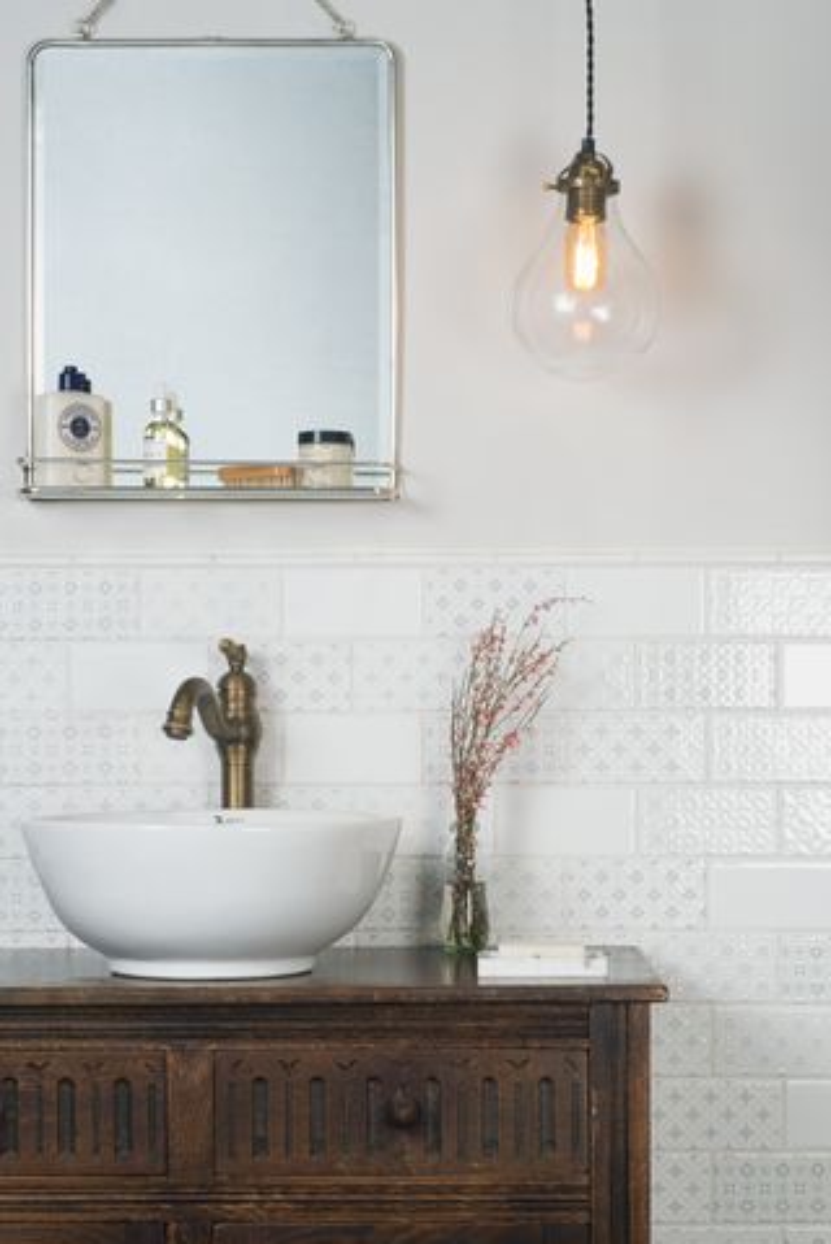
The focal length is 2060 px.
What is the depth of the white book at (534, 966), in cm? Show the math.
Opposite edges: (477, 964), (608, 962)
Physical span ≈ 16.5 cm
Span in the image = √((608 − 477)² + (964 − 962)²) = 131 px
Depth = focal length × physical span / span in the image = 2060 × 16.5 / 131 = 259.5 cm
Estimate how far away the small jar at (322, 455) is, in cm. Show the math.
Opposite edges: (325, 429), (325, 489)
Physical span ≈ 8.6 cm
Span in the image = 489 − 429 = 60 px
Depth = focal length × physical span / span in the image = 2060 × 8.6 / 60 = 295.3 cm
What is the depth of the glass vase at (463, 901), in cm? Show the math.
Opposite edges: (476, 840), (475, 953)
Physical span ≈ 15.7 cm
Span in the image = √((476 − 475)² + (953 − 840)²) = 113 px
Depth = focal length × physical span / span in the image = 2060 × 15.7 / 113 = 286.2 cm
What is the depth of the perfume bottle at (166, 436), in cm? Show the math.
Opposite edges: (166, 394), (166, 490)
Physical span ≈ 13.9 cm
Span in the image = 490 − 394 = 96 px
Depth = focal length × physical span / span in the image = 2060 × 13.9 / 96 = 298.3 cm
